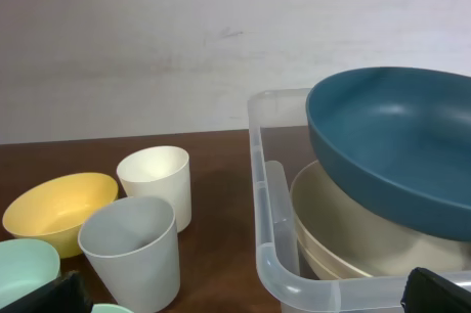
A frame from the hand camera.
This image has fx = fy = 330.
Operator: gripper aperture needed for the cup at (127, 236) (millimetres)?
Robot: About 67 millimetres, judging by the image.
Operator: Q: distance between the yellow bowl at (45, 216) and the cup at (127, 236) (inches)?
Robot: Roughly 6.6 inches in a straight line.
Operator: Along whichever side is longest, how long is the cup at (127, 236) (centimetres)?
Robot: That's around 9.9 centimetres.
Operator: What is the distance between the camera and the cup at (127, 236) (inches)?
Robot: Around 11.8 inches.
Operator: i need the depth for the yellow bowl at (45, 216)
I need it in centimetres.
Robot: Around 39.7 centimetres.
